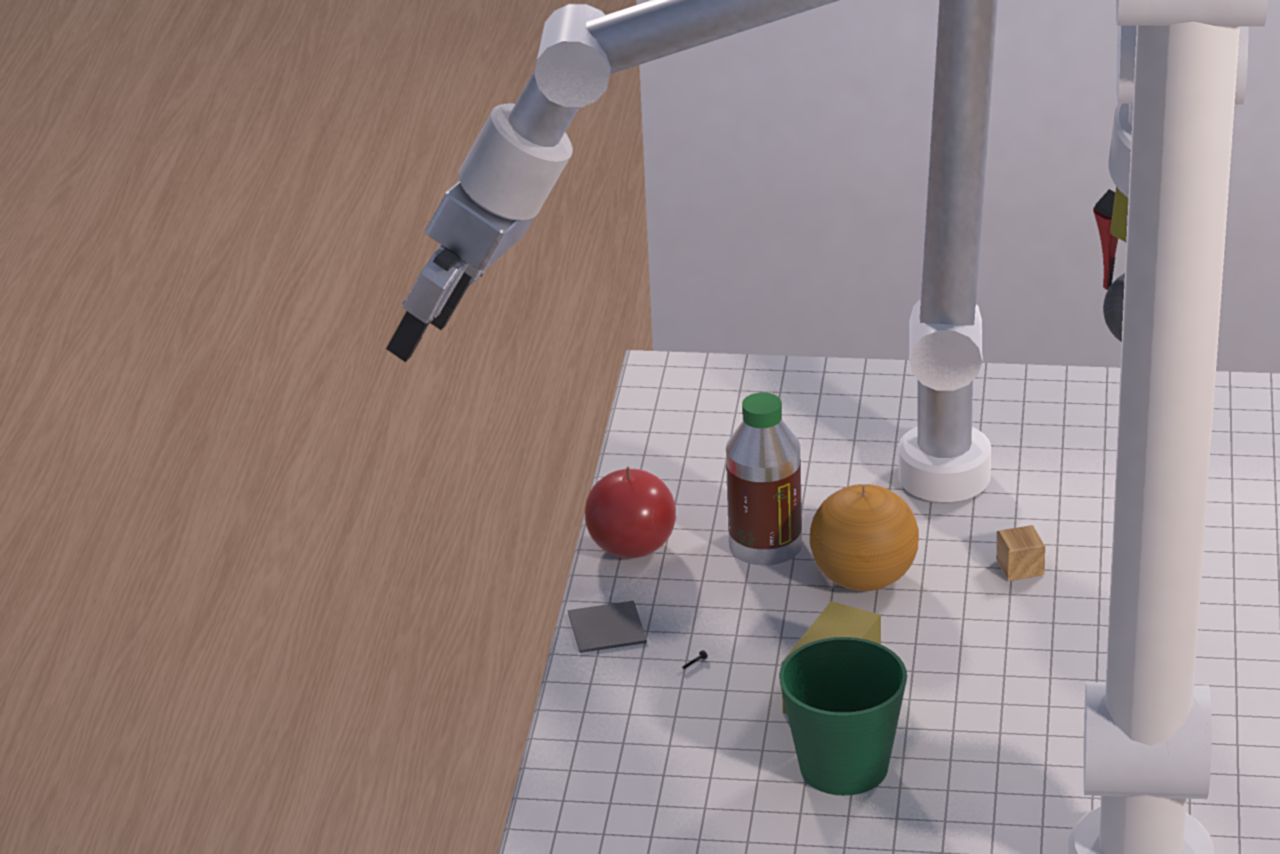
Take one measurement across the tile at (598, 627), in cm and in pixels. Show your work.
Physical size ≈ 5.1 cm
Edge pixels: (573, 631), (640, 621)
Apparent size = sqrt((640 - 573)^2 + (631 - 621)^2) = 68 px
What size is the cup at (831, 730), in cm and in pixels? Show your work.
Physical size ≈ 10.9 cm
Edge pixels: (820, 790), (850, 637)
Apparent size = sqrt((850 - 820)^2 + (790 - 637)^2) = 156 px
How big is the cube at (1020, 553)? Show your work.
Physical size ≈ 3.9 cm
Edge pixels: (1016, 527), (1024, 578)
Apparent size = sqrt((1024 - 1016)^2 + (578 - 527)^2) = 52 px
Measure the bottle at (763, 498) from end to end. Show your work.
Physical size ≈ 13.8 cm
Edge pixels: (761, 392), (765, 565)
Apparent size = sqrt((765 - 761)^2 + (565 - 392)^2) = 173 px
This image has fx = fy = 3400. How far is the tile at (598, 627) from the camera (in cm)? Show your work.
Distance from the camera = focal length * physical size / apparent size = 3400 * 5.1 / 68 = 255.0 cm
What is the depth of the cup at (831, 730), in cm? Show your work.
Distance from the camera = focal length * physical size / apparent size = 3400 * 10.9 / 156 = 237.6 cm
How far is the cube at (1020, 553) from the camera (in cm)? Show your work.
Distance from the camera = focal length * physical size / apparent size = 3400 * 3.9 / 52 = 255.0 cm
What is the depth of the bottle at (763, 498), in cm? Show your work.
Distance from the camera = focal length * physical size / apparent size = 3400 * 13.8 / 173 = 271.2 cm
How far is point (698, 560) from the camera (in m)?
2.61
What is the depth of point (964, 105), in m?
2.48
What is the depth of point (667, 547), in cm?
262.8
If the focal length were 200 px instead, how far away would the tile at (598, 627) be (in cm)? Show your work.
Distance from the camera = focal length * physical size / apparent size = 200 * 5.1 / 68 = 15.0 cm
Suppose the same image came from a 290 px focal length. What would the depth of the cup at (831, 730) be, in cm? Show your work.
Distance from the camera = focal length * physical size / apparent size = 290 * 10.9 / 156 = 20.3 cm
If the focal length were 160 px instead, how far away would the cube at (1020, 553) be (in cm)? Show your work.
Distance from the camera = focal length * physical size / apparent size = 160 * 3.9 / 52 = 12.0 cm
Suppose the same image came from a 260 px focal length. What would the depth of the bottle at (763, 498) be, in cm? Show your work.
Distance from the camera = focal length * physical size / apparent size = 260 * 13.8 / 173 = 20.7 cm
